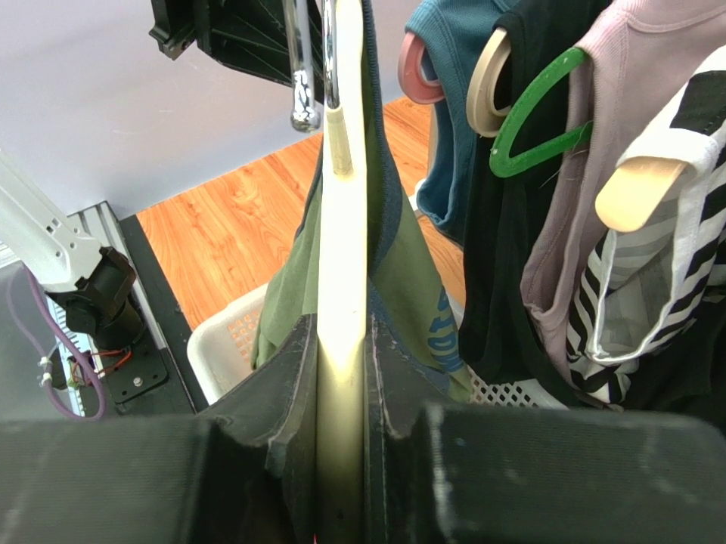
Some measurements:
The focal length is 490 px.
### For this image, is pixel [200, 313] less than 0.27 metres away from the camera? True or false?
False

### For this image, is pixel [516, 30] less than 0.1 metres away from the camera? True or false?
False

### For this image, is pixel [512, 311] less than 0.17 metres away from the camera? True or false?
False

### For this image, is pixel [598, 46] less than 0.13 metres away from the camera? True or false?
False

